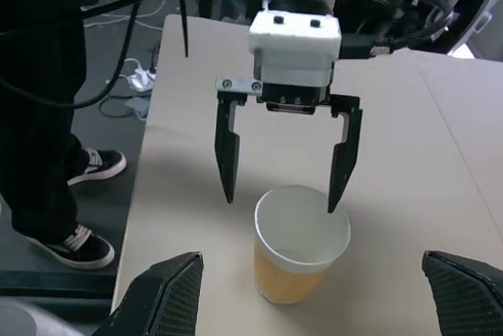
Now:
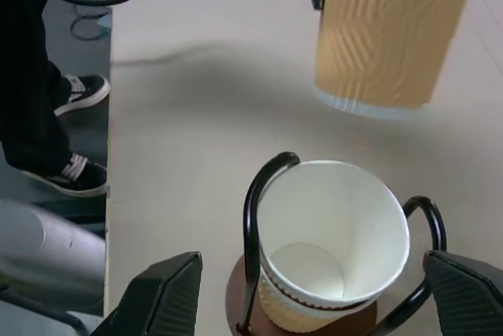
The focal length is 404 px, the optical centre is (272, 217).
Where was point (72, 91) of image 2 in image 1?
[90, 164]
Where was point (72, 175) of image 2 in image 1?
[74, 245]
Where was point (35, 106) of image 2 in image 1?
[51, 179]
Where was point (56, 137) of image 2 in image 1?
[65, 208]
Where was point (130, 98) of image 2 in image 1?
[146, 223]
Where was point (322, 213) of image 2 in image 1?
out of view
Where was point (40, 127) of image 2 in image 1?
[52, 198]
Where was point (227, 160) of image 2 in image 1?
[230, 299]
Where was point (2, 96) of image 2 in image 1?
[23, 168]
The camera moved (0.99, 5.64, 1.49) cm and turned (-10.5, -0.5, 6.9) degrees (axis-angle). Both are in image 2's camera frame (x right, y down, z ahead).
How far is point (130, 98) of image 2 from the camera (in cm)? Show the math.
Match in image 1: (146, 223)
Lens distortion: small
With the camera's turn undone = (146, 223) rotated by (10.5, 0.5, -6.9) degrees = (146, 164)
Parallax in y = 164 - 98 = 66 px
Pixels from centre = 164 - 217 = -53 px
Depth = (focal length * move down - pixels from centre * move ahead) / parallax = (404 * 5.64 - (-53) * 1.49) / 66 = (2278.56 - (-78.97)) / 66 = 2357.53 / 66 = 35.7 cm
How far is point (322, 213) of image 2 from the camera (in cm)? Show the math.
Match in image 1: out of view, so can't triangulate
Estimated depth ~ 24.0 cm
